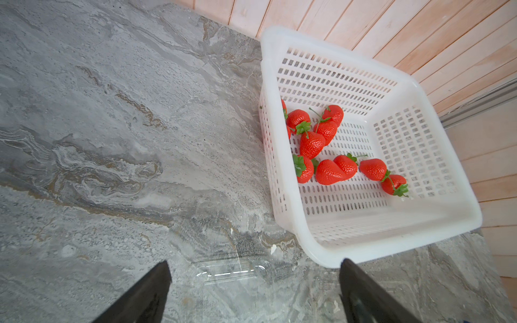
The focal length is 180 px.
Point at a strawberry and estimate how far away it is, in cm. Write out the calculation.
Pixel: (312, 144)
Opposite edges: (300, 139), (321, 150)
Apparent size = √((321 - 300)² + (150 - 139)²) = 24 px
True size ≈ 3.7 cm
Depth = focal length · true size / apparent size = 180 · 3.7 / 24 = 27.8 cm
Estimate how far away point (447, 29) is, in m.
0.39
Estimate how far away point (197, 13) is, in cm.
36.0
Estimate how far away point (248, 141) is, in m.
0.28
